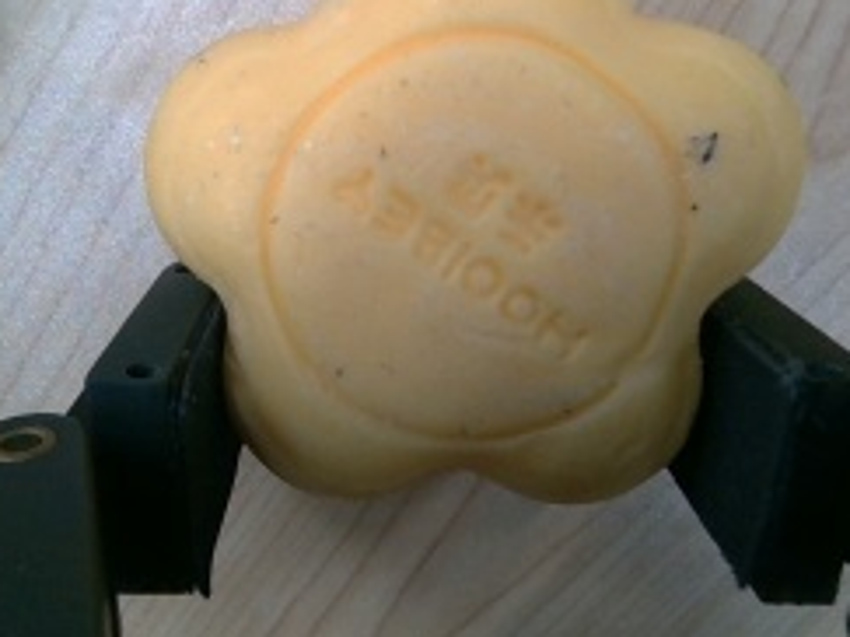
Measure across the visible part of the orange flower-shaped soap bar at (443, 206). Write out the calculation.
Real span ≈ 5.6 cm
Endpoints: (234, 37), (694, 408)
Apparent span = √((694 - 234)² + (408 - 37)²) = 591 px
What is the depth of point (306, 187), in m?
0.063
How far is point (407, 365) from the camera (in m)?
0.067
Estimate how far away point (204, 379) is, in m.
0.074
